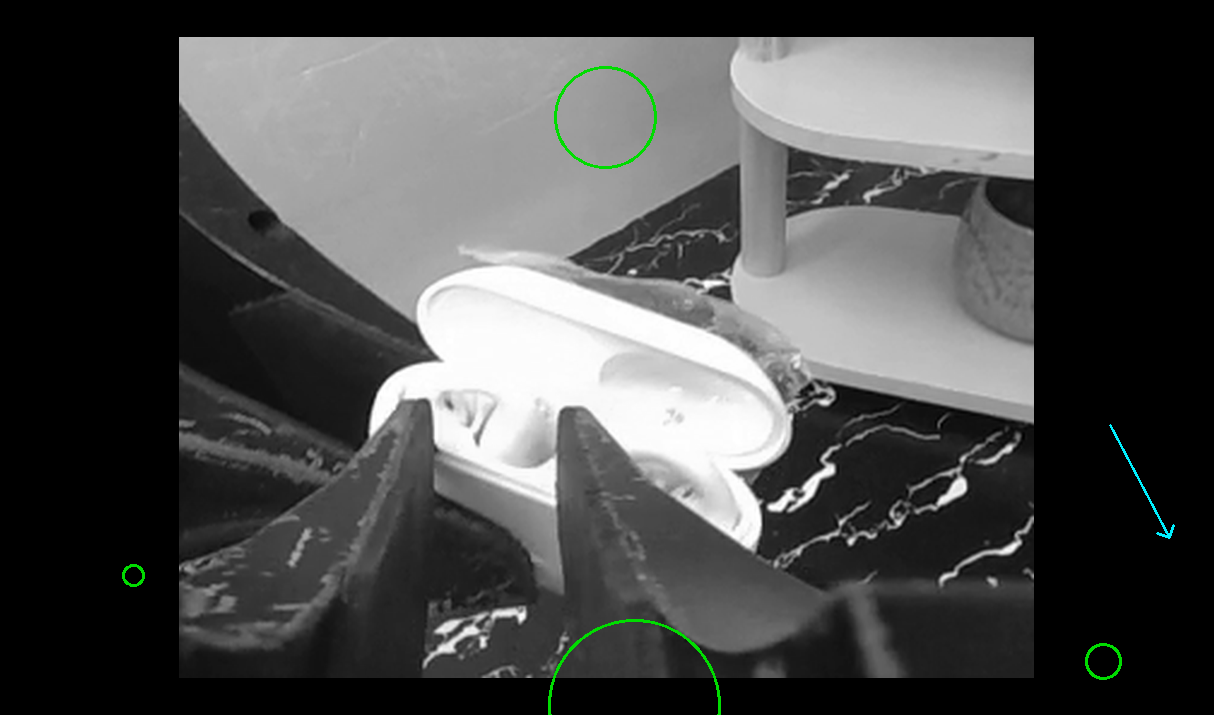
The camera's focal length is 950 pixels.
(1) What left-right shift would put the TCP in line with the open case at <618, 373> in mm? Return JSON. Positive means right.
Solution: {"right_mm": 21}
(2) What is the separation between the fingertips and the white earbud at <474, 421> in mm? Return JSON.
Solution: {"estimate_mm": 5}
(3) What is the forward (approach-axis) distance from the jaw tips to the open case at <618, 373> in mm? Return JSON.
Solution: {"estimate_mm": 10}
